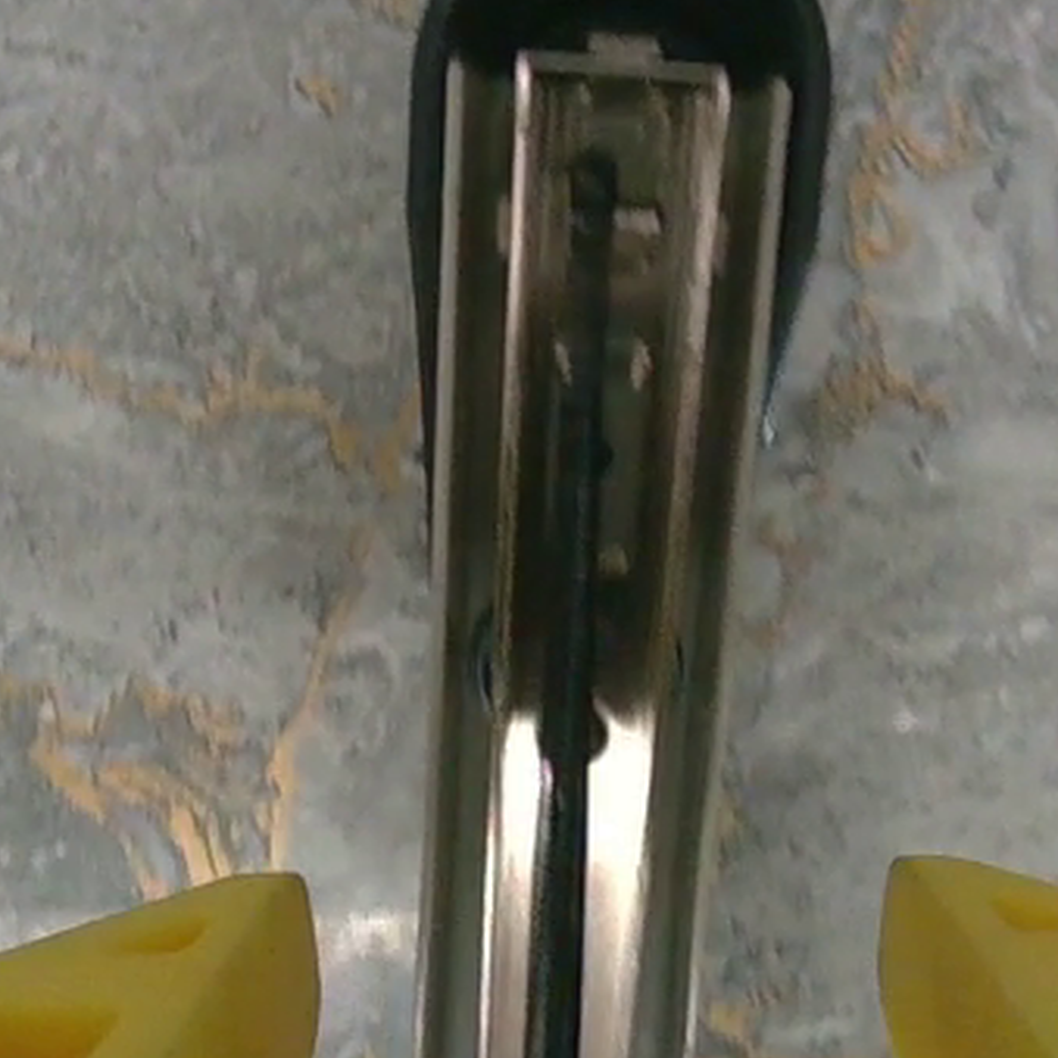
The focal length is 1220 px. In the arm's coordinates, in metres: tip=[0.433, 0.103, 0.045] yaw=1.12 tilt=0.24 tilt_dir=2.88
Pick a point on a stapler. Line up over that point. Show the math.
Stapler: pixel (594, 491)
Going straight down, the gripper lands at: (599, 912)
Error right in the image ≈ 0.000 m
Error up in the image ≈ 0.034 m
Image right, in the arm's axes = (cos(yaw), sin(yaw)) = (cos(1.12), sin(1.12)) = (0.436, 0.900)
Image up, in the arm's axes = (-sin(yaw), cos(yaw)) = (-0.900, 0.436)
Move = error right × image right + error up × image up = 0.000 × (0.436, 0.900) + 0.034 × (-0.900, 0.436) = (-0.031, 0.015) m
Goal = tip + move = (0.433, 0.103) + (-0.031, 0.015) = (0.402, 0.118) m
Distance to move = √((-0.031)² + 0.015²) = 0.034 m
Lined up before moving (within 0.02 m)? 0.034 ≥ 0.02, so no
